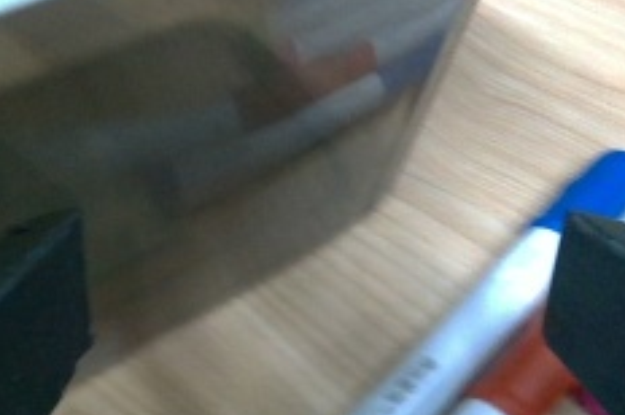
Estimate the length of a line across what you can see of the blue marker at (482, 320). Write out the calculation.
Actual size ≈ 1.3 cm
Opposite edges: (464, 302), (505, 341)
Size in the image = √((505 − 464)² + (341 − 302)²) = 57 px
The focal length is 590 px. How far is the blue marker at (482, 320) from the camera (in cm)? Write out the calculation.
Depth = focal length × actual size ÷ size in the image = 590 × 1.3 ÷ 57 = 13.5 cm
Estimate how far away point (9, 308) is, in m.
0.07
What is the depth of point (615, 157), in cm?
17.8
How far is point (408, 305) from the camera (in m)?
0.16
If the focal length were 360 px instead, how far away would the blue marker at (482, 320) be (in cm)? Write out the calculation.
Depth = focal length × actual size ÷ size in the image = 360 × 1.3 ÷ 57 = 8.2 cm
